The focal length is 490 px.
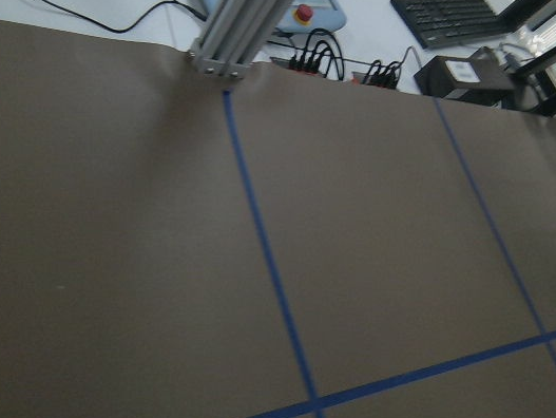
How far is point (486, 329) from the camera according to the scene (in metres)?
0.51

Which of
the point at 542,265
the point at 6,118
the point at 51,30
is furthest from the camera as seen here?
the point at 542,265

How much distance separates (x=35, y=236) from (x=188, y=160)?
0.15 meters

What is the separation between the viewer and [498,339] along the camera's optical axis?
506 millimetres

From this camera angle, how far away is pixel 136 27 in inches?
24.87

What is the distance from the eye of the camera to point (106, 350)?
360 mm

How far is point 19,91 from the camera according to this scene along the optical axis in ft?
1.36

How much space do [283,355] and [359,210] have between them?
0.569 feet

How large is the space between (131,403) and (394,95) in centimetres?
45.4

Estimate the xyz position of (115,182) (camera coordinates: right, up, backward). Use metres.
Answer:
(-0.139, 0.023, -0.416)

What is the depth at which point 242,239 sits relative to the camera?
440mm

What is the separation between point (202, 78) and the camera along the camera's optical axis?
0.50 m

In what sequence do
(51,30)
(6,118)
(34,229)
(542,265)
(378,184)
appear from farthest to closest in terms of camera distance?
1. (542,265)
2. (378,184)
3. (51,30)
4. (6,118)
5. (34,229)

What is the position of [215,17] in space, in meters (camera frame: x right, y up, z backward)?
(-0.059, 0.182, -0.462)

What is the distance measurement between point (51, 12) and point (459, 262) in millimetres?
560

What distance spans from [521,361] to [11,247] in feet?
1.59

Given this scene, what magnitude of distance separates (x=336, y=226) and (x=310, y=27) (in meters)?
0.41

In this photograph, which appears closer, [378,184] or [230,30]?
[230,30]

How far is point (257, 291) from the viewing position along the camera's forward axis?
0.42 m

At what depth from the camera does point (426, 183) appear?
0.56m

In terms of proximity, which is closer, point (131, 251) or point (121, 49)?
point (131, 251)

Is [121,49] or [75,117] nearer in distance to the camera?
[75,117]

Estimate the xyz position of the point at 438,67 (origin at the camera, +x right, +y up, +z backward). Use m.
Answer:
(0.248, 0.220, -0.757)
